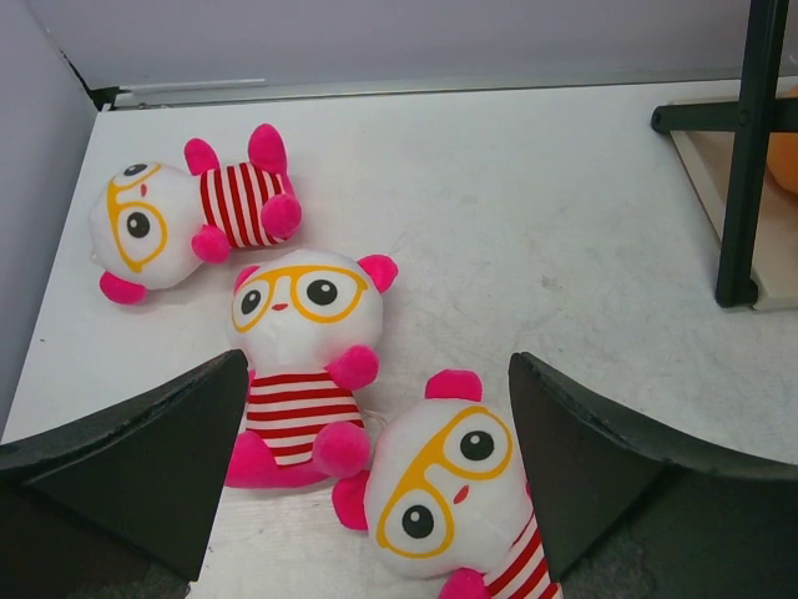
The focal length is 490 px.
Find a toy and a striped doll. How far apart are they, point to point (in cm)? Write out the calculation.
Toy: pixel (162, 221), depth ≈ 40.7 cm
Striped doll: pixel (306, 318), depth ≈ 34.9 cm
Offset across the image ≈ 15.3 cm
Depth offset = 40.7 - 34.9 = 5.8 cm
Distance = sqrt(offset across the image^2 + depth offset^2) = sqrt(15.3^2 + 5.8^2) = 16.4 cm
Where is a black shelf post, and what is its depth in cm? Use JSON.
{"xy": [757, 115], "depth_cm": 37.8}
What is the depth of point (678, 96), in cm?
55.6
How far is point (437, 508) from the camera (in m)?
0.296
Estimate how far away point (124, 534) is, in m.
0.082
